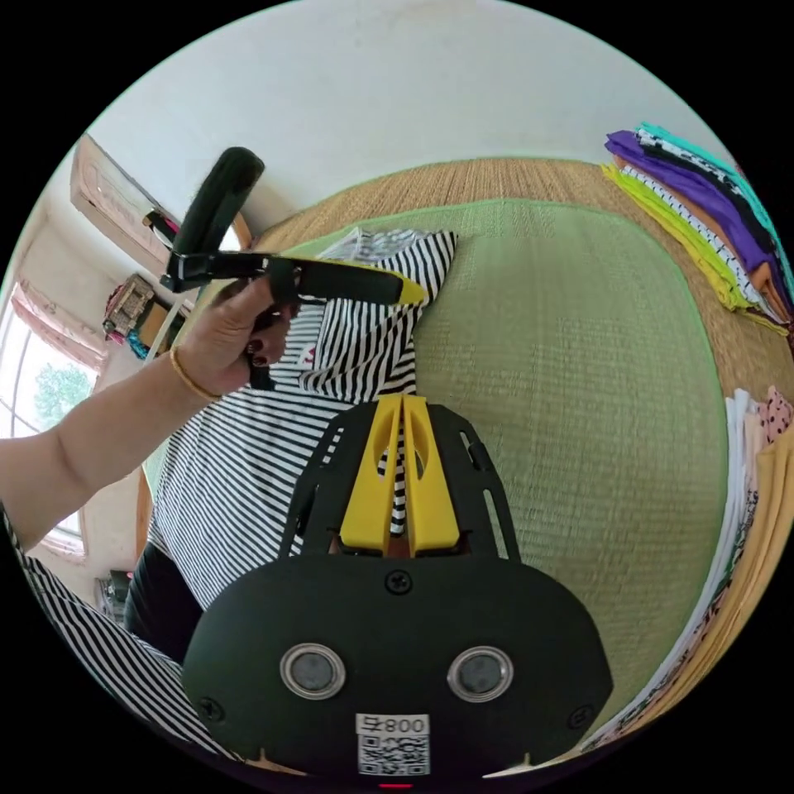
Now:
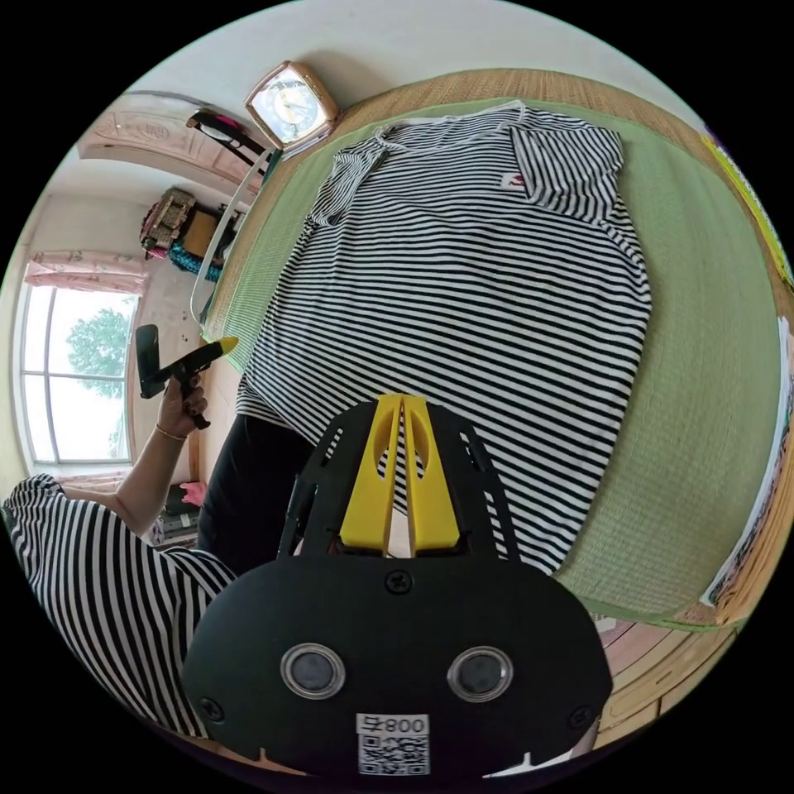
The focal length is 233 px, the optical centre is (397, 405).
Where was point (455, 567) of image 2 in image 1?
on the gripper
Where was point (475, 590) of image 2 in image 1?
on the gripper
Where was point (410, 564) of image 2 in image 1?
on the gripper
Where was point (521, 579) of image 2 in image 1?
on the gripper
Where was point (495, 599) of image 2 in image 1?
on the gripper
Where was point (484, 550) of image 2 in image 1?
on the gripper
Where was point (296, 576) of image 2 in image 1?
on the gripper
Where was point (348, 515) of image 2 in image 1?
on the gripper
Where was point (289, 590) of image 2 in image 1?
on the gripper
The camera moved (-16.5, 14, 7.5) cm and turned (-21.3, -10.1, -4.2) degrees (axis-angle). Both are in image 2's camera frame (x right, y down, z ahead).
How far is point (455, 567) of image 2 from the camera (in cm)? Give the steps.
Match in image 1: it moves with the camera, so can't triangulate
Estimated depth ≈ 4.7 cm
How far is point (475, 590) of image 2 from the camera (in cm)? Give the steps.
Match in image 1: it moves with the camera, so can't triangulate
Estimated depth ≈ 4.2 cm
